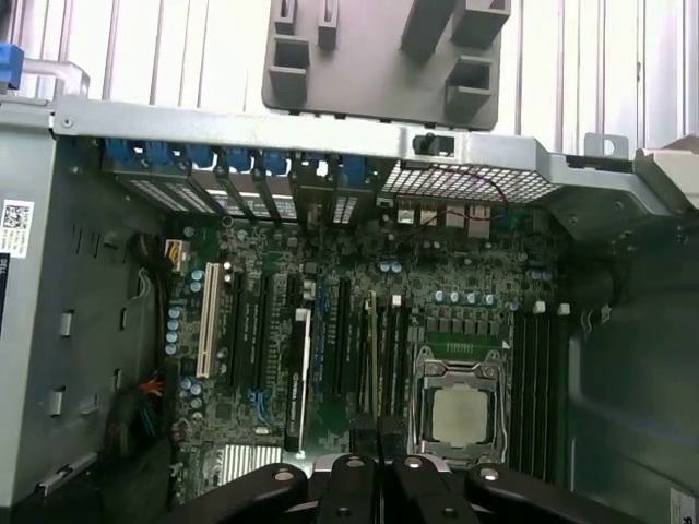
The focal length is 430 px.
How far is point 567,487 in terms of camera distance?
338 millimetres

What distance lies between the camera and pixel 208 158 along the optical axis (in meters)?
0.23

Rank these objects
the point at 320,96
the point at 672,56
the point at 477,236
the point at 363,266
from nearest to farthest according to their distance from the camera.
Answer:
the point at 477,236 → the point at 363,266 → the point at 320,96 → the point at 672,56

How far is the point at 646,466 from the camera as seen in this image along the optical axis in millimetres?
263

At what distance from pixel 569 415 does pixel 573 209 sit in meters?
0.17

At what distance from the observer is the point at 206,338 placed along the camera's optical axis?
322 mm

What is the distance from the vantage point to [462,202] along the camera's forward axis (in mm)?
324

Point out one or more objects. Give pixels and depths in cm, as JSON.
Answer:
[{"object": "CPU socket", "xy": [460, 414], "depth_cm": 33.5}, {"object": "ram", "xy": [371, 360], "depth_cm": 33.4}]

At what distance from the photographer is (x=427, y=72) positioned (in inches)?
14.95

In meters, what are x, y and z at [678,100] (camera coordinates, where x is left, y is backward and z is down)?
(-0.308, -0.398, -0.156)

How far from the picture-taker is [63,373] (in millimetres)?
214

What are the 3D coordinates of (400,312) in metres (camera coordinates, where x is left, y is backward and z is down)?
(-0.042, -0.343, 0.035)

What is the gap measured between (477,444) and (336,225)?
0.20 meters

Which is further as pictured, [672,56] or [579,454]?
[672,56]

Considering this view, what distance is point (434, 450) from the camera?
33.3 cm

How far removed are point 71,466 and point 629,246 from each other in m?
0.36

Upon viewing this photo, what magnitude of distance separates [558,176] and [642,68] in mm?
281

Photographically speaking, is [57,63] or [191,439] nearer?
[57,63]
